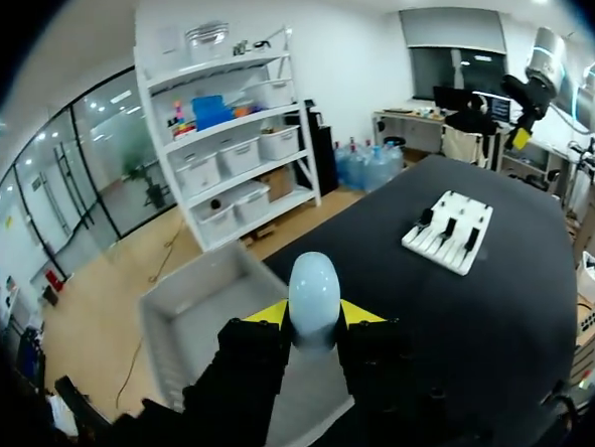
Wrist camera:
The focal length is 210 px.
Which is nearest the camera out of the spot at x=166, y=272 and the spot at x=243, y=53?
It's the spot at x=243, y=53.
What distance separates the spot at x=146, y=156 from the camera? No need to be exact.
Its depth is about 2.4 metres.
How distant is the spot at x=146, y=156 from the spot at x=166, y=272? No need to be exact.
roughly 1.9 metres
Kindly provide the distance between the spot at x=283, y=206 and the spot at x=284, y=166. No need to be exact.
0.4 metres or so.
Which is farther from the spot the photo was taken from, the spot at x=313, y=331 or the spot at x=272, y=248?
Looks like the spot at x=272, y=248.
From this vantage point, how far off is the spot at x=284, y=166? No need to be exact.
Maybe 1.9 metres.
